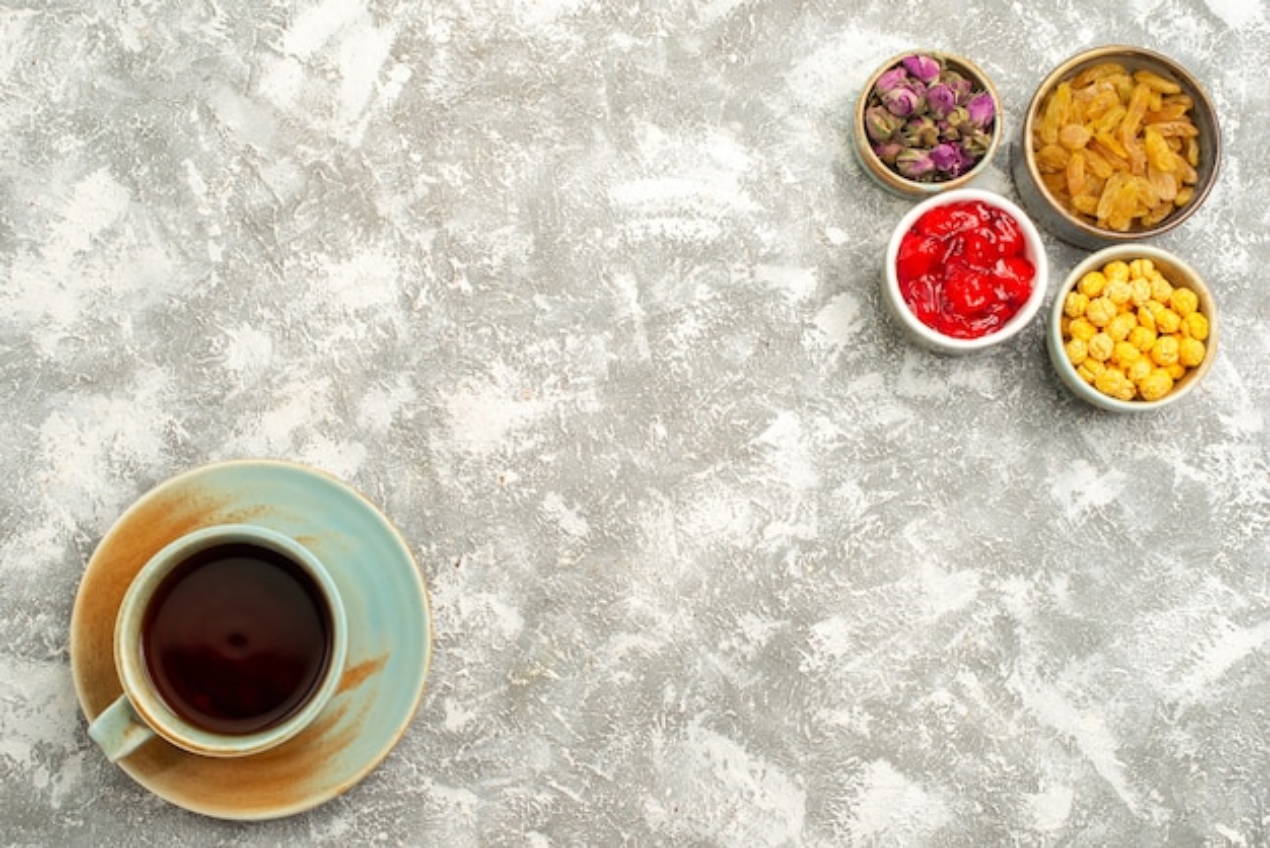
What is the depth value of the small white bowl @ x=1175, y=278?

roughly 0.816 m

Calculate the distance from the small white bowl @ x=1175, y=278 to the bowl of red jam @ x=964, y=272.

roughly 0.090 m

Depth of the cup of tea @ x=224, y=646 from the viewer?

roughly 0.741 m

How far away does the bowl of red jam @ x=964, y=272 sit from the point where this was shot?

roughly 0.804 m

What is the distance between the camera and the bowl of golden raisins @ x=1116, y=147?

roughly 0.816 m

